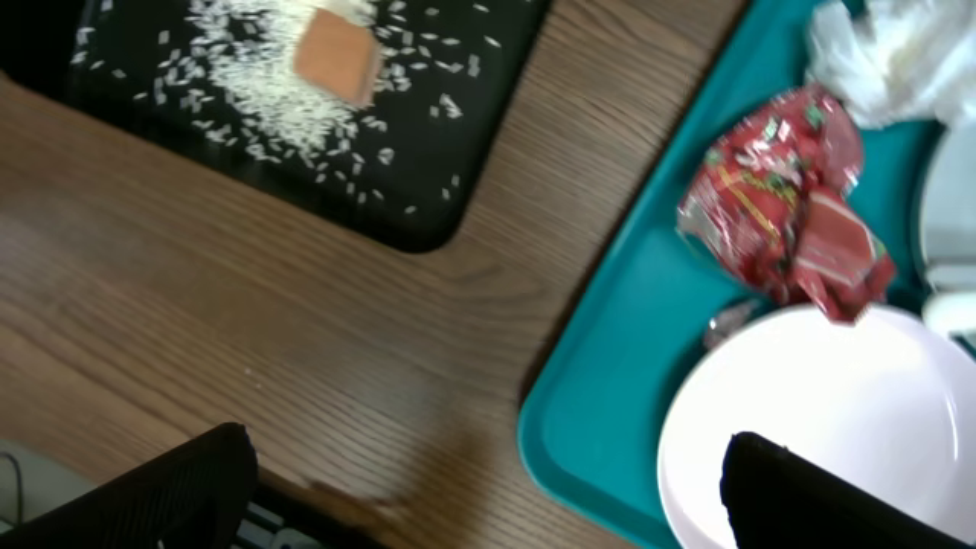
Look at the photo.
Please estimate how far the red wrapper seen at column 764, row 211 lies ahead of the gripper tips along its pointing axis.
17.6 cm
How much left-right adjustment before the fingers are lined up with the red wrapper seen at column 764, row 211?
right by 14.4 cm
